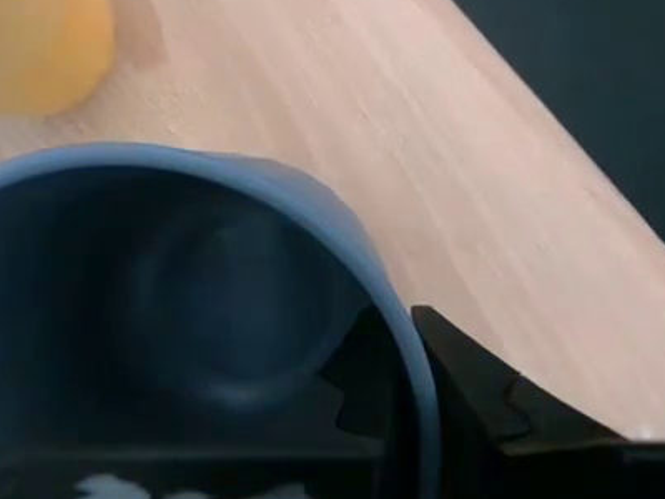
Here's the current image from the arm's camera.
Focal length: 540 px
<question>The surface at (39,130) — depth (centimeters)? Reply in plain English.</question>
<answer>The surface at (39,130) sits 19.7 cm from the camera.</answer>
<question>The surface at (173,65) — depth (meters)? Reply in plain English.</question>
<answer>The estimated depth of the surface at (173,65) from the camera is 0.195 m.</answer>
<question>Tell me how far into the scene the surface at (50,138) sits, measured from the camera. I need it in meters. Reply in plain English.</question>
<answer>From where the picture was taken, the surface at (50,138) is about 0.197 m away.</answer>
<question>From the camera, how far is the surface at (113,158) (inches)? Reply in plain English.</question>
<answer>The surface at (113,158) lies at roughly 2.9 in from the camera.</answer>
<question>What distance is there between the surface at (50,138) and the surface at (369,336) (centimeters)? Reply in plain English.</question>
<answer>The Euclidean distance from the surface at (50,138) to the surface at (369,336) measures 16.5 cm.</answer>
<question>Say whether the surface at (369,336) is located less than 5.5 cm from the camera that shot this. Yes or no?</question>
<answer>no</answer>
